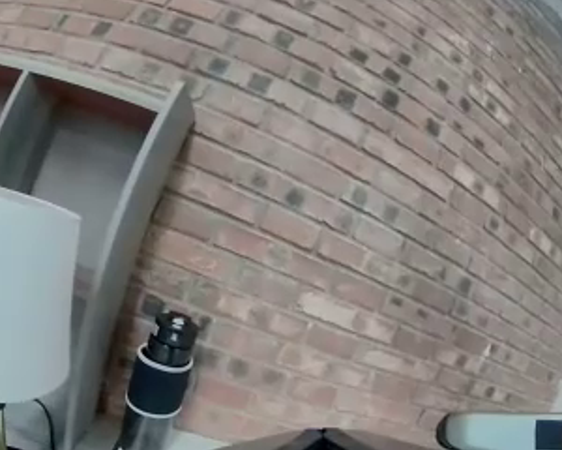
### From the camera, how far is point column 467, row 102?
61.2 centimetres

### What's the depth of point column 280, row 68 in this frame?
55.0 centimetres

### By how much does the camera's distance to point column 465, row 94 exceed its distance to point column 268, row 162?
8.2 centimetres

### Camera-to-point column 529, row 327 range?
60.0 centimetres

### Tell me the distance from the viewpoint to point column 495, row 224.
59.8 centimetres

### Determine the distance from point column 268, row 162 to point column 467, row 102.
51.8 centimetres

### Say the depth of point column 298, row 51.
55.9 centimetres

